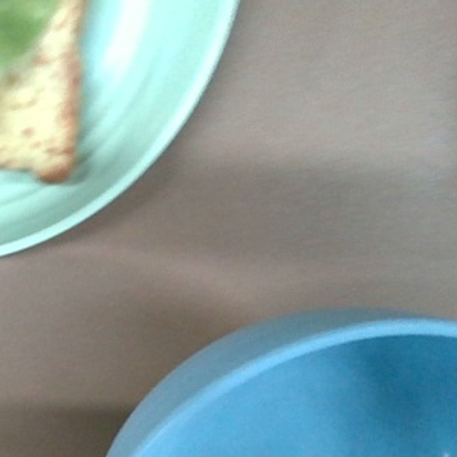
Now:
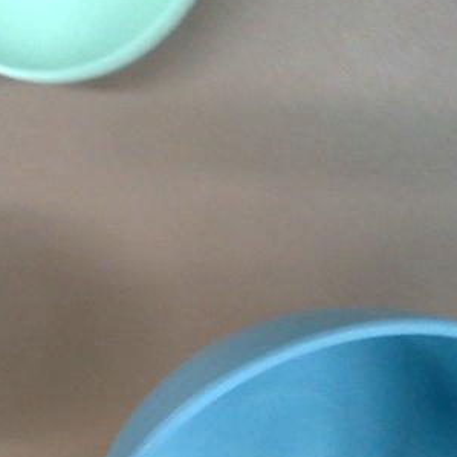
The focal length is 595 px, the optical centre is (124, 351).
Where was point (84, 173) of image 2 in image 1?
out of view
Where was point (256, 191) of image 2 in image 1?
out of view
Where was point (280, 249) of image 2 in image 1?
out of view
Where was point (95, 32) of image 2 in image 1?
out of view
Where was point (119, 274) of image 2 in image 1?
out of view
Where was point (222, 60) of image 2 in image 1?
out of view
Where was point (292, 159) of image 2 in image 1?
out of view
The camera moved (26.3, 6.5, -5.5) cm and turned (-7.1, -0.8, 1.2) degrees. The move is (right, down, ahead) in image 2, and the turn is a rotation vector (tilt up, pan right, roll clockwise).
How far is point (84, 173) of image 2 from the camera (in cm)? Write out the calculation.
Same point in image 1: out of view, so can't triangulate
Depth: about 30.4 cm
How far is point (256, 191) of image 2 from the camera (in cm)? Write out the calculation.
Same point in image 1: out of view, so can't triangulate
Depth: about 31.4 cm
